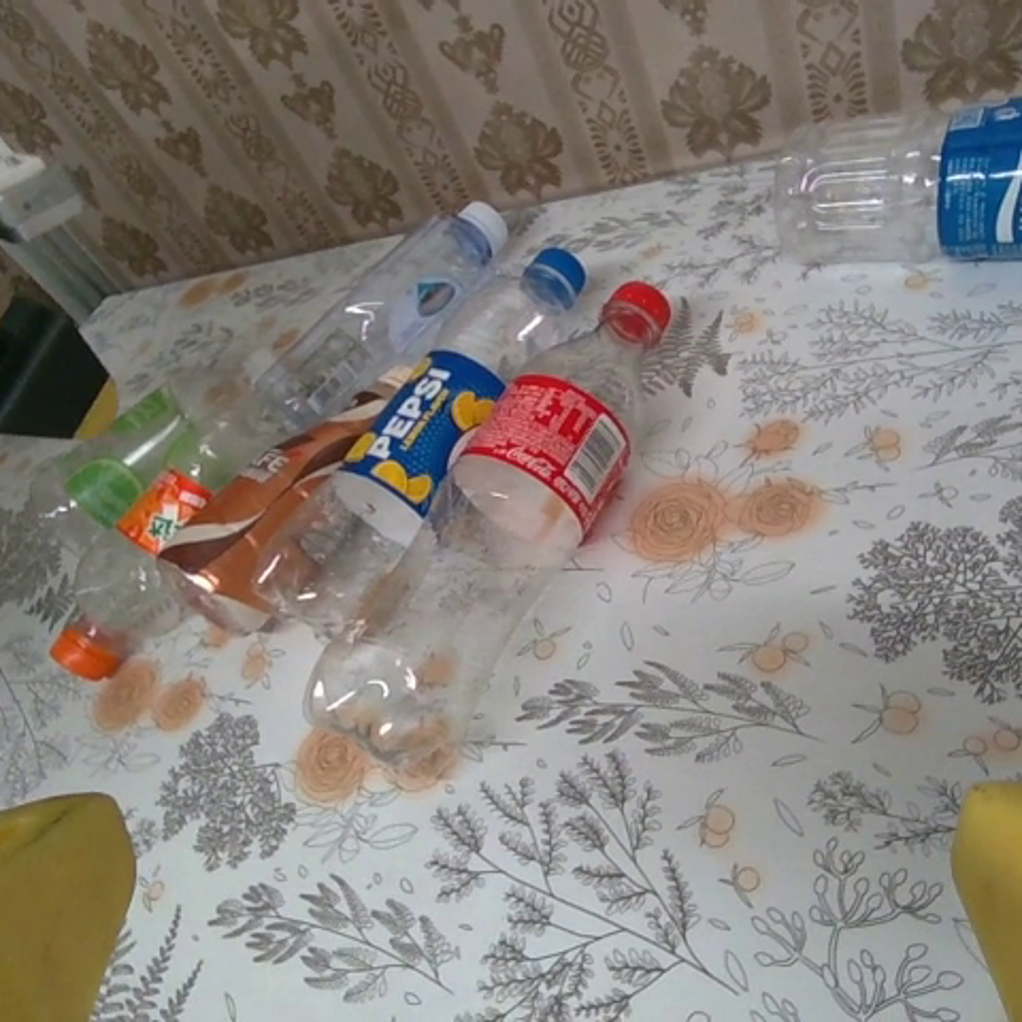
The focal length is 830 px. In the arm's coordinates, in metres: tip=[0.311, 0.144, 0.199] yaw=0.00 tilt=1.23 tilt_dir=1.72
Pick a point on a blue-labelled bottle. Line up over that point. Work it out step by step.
Blue-labelled bottle: pixel (1010, 179)
Going straight down, the gripper lands: below the picture
Error right in the picture ~ 0.155 m
Error up in the picture ~ 0.281 m
Picture right, in the arm's axes = (cos(yaw), sin(yaw)) = (cos(0.00), sin(0.00)) = (1.000, 0.000)
Picture up, in the arm's axes = (-sin(yaw), cos(yaw)) = (0.000, 1.000)
Move = error right * picture right + error up * picture up = 0.155 * (1.000, 0.000) + 0.281 * (0.000, 1.000) = (0.155, 0.281) m
Goal = tip + move = (0.311, 0.144) + (0.155, 0.281) = (0.466, 0.425) m
Length of the move = sqrt(0.155**2 + 0.281**2) = 0.321 m
Lined up already (within 0.02 m)? 0.321 >= 0.02, so no
